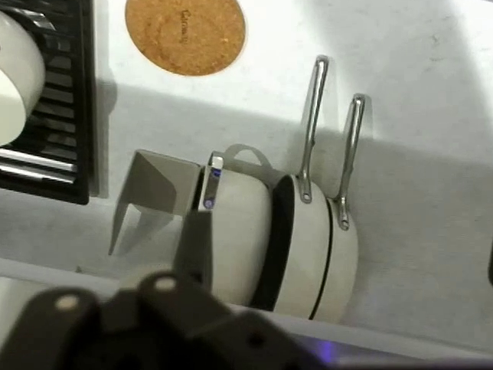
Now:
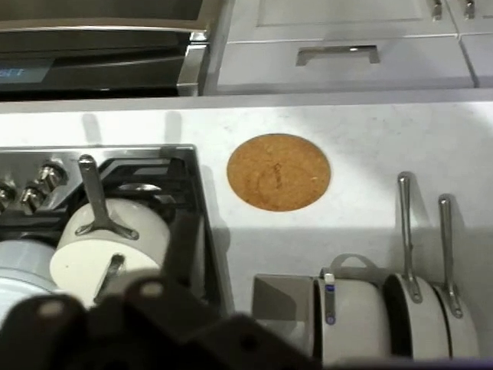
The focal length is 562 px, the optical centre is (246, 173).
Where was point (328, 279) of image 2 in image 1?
[215, 164]
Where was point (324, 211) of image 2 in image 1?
[227, 86]
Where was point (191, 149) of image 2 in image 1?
out of view
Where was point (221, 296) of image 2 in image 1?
[95, 167]
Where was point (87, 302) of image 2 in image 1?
out of view
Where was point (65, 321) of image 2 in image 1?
on the gripper
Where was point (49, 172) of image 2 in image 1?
out of view
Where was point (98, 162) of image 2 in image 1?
out of view
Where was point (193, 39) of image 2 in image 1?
out of view
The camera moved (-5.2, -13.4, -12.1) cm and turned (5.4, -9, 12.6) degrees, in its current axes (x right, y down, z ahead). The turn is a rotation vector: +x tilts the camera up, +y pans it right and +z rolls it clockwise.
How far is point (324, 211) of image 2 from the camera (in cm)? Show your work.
Same point in image 1: (227, 86)
Lens distortion: small
Corrected for the turn = (227, 86) rotated by (-5.4, 9, -12.6) degrees = (302, 136)
Parallax in y = 136 - 211 = -75 px
Pixels from centre = 136 - 173 = -37 px
Depth = (focal length × move down - pixels from centre × move ahead) / parallax = (562 × (-13.4) - (-37) × (-12.1)) / (-75) = (-7530.8 - 447.7) / (-75) = -7978.5 / (-75) = 106.4 cm
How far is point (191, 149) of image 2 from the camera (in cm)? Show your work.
Same point in image 1: out of view, so can't triangulate
Depth ≈ 96.7 cm
